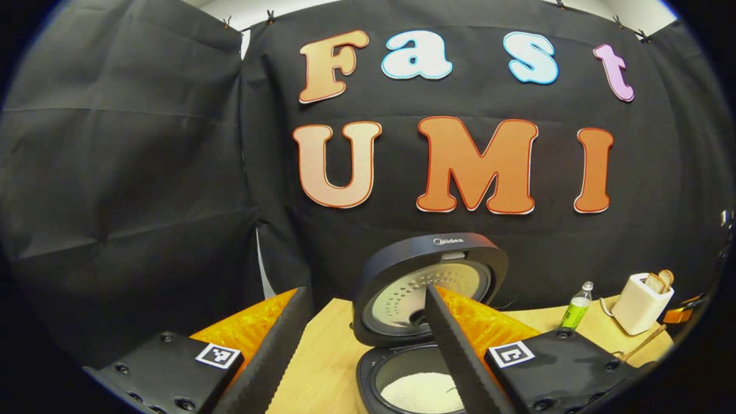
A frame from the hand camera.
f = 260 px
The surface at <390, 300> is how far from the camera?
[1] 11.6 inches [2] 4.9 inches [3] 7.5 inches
[1] 11.6 inches
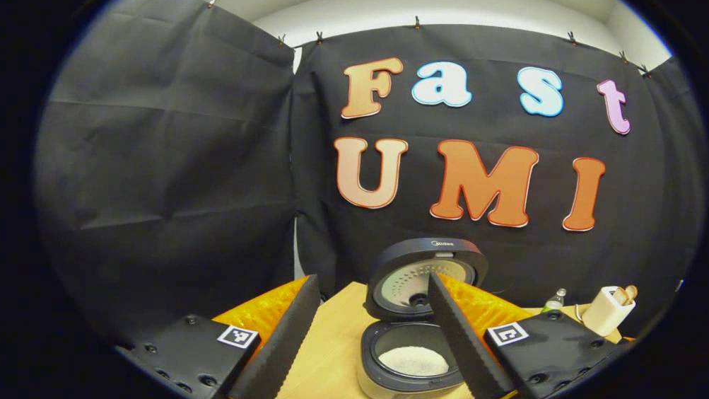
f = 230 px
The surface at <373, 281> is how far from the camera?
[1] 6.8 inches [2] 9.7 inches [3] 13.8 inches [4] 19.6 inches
[3] 13.8 inches
